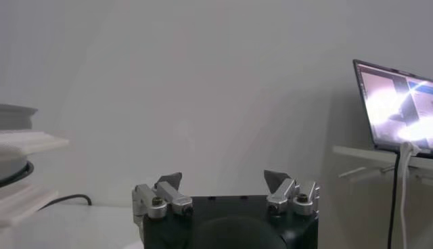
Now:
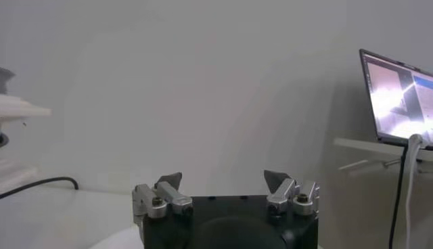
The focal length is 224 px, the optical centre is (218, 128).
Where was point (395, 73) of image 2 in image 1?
[389, 80]
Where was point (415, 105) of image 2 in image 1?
[412, 111]
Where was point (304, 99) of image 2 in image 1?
[303, 109]
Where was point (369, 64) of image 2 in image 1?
[363, 74]
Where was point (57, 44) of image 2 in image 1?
[68, 71]
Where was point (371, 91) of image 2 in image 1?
[366, 100]
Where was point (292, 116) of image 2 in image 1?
[291, 126]
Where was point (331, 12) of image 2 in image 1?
[324, 25]
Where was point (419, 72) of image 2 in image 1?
[414, 77]
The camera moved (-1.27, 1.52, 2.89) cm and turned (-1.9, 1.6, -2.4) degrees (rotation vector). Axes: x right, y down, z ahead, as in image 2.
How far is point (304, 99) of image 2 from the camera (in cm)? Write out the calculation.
Match in image 1: (303, 109)
Lens distortion: small
With the camera's turn undone = (303, 109) rotated by (1.9, -1.6, 2.4) degrees = (297, 105)
Shift in x = 297 - 304 = -7 px, too small to triangulate
Depth ≈ 64.4 cm
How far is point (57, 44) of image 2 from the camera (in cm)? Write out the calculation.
Match in image 1: (68, 71)
Lens distortion: small
With the camera's turn undone = (68, 71) rotated by (1.9, -1.6, 2.4) degrees = (60, 55)
Shift in y = 55 - 44 = 11 px
Pixels from centre = 55 - 128 = -73 px
Depth = (focal length × move down - pixels from centre × move ahead) / shift = (224 × 1.52 - (-73) × 2.89) / 11 = (340.48 - (-210.97)) / 11 = 551.45 / 11 = 50.1 cm
